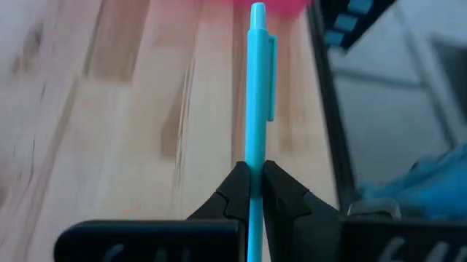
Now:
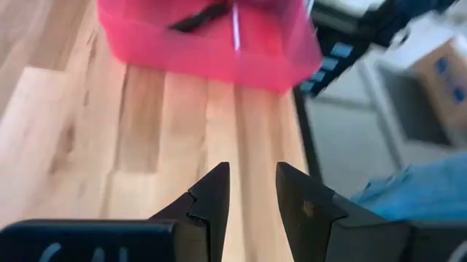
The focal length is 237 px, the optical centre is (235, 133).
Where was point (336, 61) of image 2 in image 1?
[370, 1]
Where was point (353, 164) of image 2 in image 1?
[397, 148]
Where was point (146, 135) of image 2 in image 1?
[123, 45]
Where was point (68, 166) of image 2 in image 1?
[32, 67]
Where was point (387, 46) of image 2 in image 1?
out of view
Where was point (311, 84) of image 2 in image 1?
[339, 34]
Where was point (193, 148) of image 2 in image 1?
[177, 62]
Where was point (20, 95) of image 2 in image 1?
out of view
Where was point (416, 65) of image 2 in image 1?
out of view
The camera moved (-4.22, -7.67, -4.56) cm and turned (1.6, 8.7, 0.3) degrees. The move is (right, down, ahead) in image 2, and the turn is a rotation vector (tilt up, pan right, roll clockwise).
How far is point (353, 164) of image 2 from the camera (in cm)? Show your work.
Same point in image 1: (397, 148)
Lens distortion: small
With the camera's turn undone = (397, 148) rotated by (-1.6, -8.7, -0.3) degrees = (349, 152)
Shift in y = 152 − 164 = -12 px
Pixels from centre = 152 − 133 = 19 px
Depth = (focal length × move down − pixels from centre × move ahead) ÷ shift = (237 × (-7.67) − 19 × (-4.56)) ÷ (-12) = (-1817.79 − (-86.64)) ÷ (-12) = -1731.15 ÷ (-12) = 144.3 cm
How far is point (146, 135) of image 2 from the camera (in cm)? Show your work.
Same point in image 1: (123, 45)
Lens distortion: small
With the camera's turn undone = (123, 45) rotated by (-1.6, -8.7, -0.3) degrees = (76, 46)
Shift in y = 46 − 135 = -89 px
Pixels from centre = 46 − 133 = -87 px
Depth = (focal length × move down − pixels from centre × move ahead) ÷ shift = (237 × (-7.67) − (-87) × (-4.56)) ÷ (-89) = (-1817.79 − 396.72) ÷ (-89) = -2214.51 ÷ (-89) = 24.9 cm
